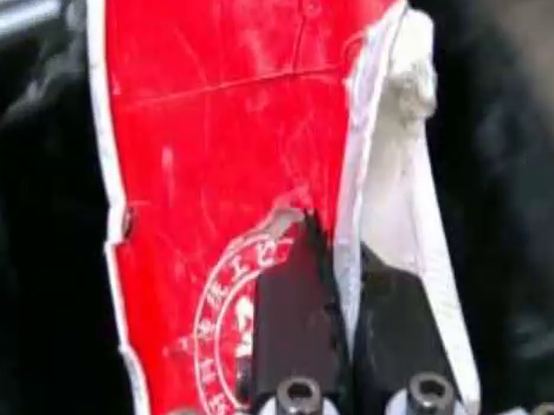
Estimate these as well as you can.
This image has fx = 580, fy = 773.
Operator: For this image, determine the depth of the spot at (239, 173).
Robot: From the lens, the spot at (239, 173) is about 0.162 m away.
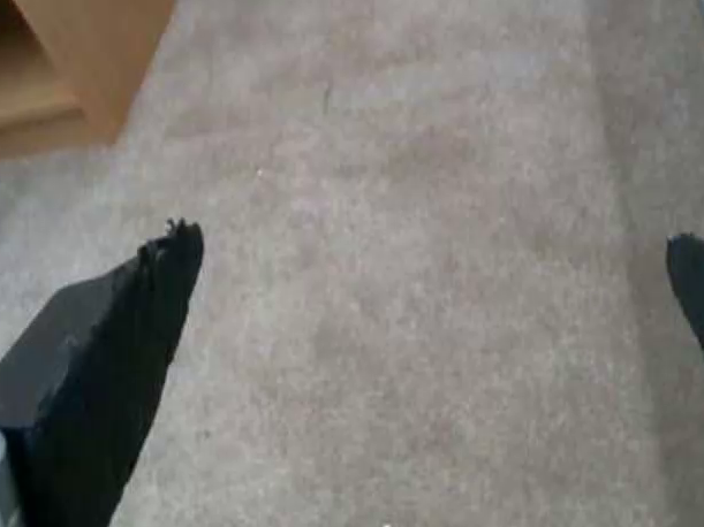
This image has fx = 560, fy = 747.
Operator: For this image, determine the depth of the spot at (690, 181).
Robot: From the lens, the spot at (690, 181) is about 0.531 m away.
